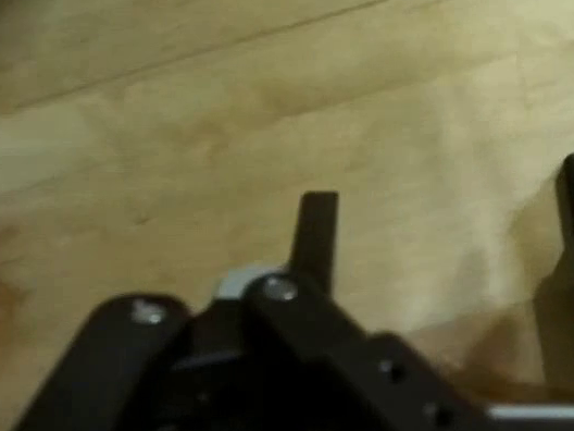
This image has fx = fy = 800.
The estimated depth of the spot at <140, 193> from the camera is 24.5 cm.
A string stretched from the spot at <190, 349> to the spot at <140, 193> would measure 13.5 cm.
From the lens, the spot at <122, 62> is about 22.5 cm away.
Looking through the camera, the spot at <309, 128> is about 23.8 cm away.
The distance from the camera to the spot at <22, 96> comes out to 22.8 cm.
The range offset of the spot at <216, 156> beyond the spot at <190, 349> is 12.5 cm.
